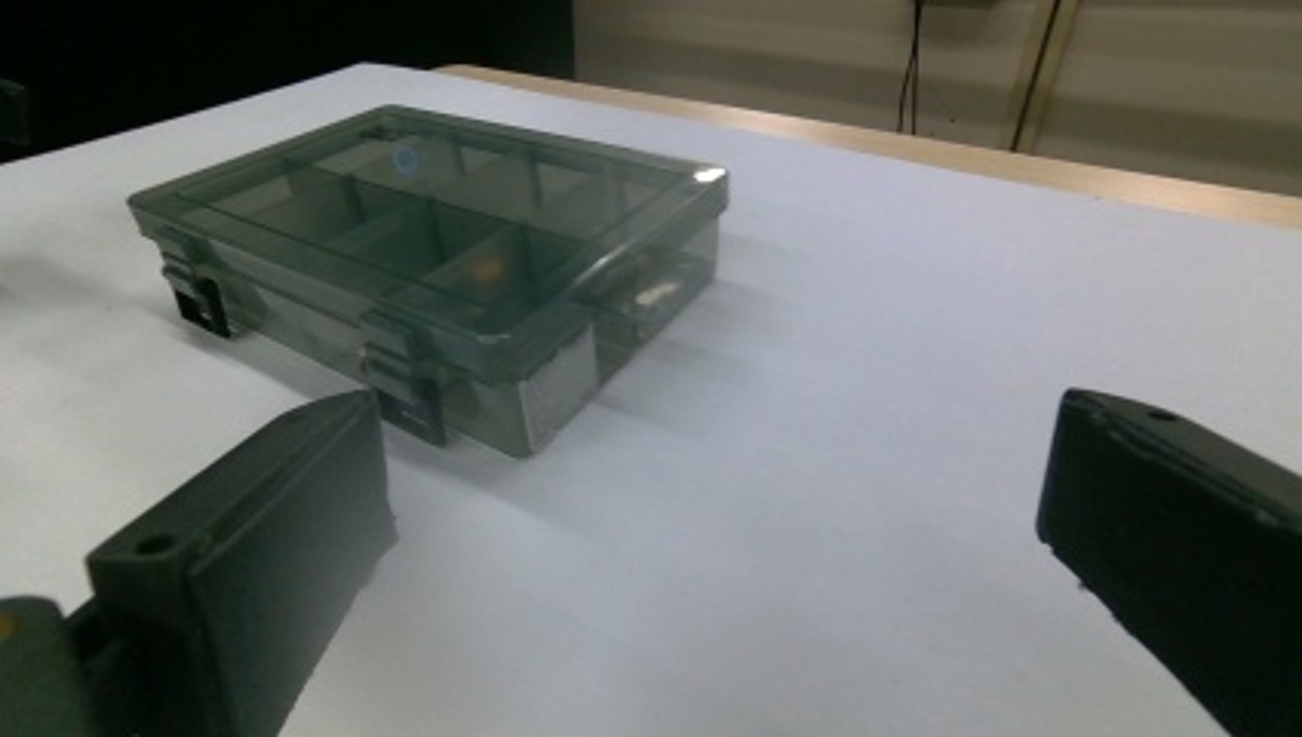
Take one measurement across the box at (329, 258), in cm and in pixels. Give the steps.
Actual size ≈ 20.8 cm
Edges: (138, 223), (666, 321)
Size in pixels = √((666 − 138)² + (321 − 223)²) = 537 px
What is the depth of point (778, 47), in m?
1.447
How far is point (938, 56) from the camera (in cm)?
131.8
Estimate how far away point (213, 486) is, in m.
0.064
